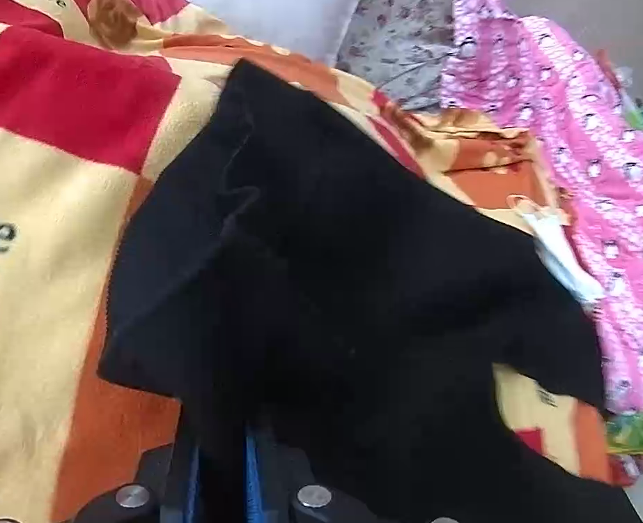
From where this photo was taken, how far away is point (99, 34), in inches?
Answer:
Roughly 18 inches.
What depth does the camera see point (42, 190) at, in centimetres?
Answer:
Point (42, 190) sits about 18 centimetres away.
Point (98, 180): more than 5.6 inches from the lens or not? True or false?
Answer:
True.
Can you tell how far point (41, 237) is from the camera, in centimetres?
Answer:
The camera is 17 centimetres from point (41, 237).
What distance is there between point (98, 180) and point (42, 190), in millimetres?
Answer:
About 30 millimetres.
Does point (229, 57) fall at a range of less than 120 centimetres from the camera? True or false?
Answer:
True.
